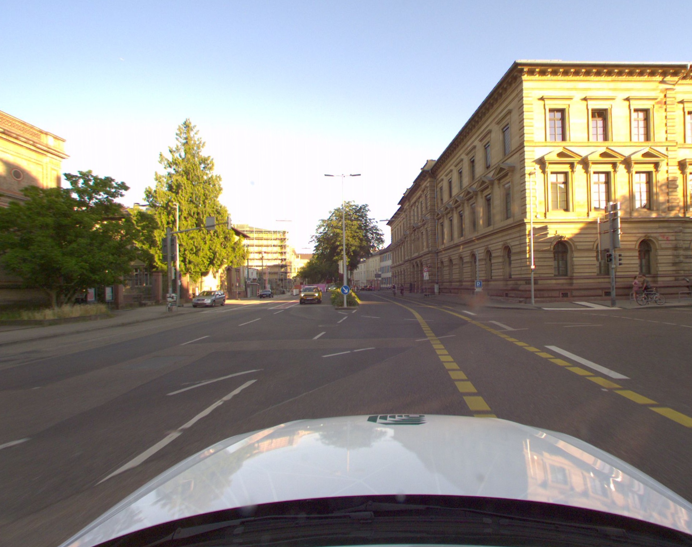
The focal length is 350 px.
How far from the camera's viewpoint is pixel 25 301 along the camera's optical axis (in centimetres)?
2140

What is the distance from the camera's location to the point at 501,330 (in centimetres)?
1078

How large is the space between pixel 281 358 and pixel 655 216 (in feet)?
90.5

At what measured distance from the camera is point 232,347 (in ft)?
31.6

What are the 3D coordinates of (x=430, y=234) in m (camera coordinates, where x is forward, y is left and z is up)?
(45.26, -11.45, 5.09)

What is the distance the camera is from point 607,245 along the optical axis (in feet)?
66.4

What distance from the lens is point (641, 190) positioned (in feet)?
74.4

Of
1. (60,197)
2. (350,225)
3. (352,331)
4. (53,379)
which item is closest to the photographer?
(53,379)

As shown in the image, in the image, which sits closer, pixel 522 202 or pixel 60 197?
pixel 60 197

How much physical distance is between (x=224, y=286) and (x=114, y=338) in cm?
3924

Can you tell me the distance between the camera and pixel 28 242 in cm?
1822

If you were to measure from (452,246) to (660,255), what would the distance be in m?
18.9

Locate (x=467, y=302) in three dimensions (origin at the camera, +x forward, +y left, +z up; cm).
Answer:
(2644, -963, -228)

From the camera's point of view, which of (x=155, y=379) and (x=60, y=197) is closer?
(x=155, y=379)

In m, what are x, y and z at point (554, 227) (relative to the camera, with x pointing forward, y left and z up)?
(22.63, -14.55, 3.15)

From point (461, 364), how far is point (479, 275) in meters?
26.8

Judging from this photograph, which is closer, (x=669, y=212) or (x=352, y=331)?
(x=352, y=331)

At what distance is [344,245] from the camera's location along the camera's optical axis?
33477 mm

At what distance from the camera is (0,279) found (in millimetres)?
20319

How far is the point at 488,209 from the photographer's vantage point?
98.6 ft

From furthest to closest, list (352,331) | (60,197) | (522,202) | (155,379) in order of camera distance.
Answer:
1. (522,202)
2. (60,197)
3. (352,331)
4. (155,379)

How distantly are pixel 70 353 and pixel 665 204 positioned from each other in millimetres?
33016

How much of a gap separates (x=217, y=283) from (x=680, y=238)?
48916 millimetres
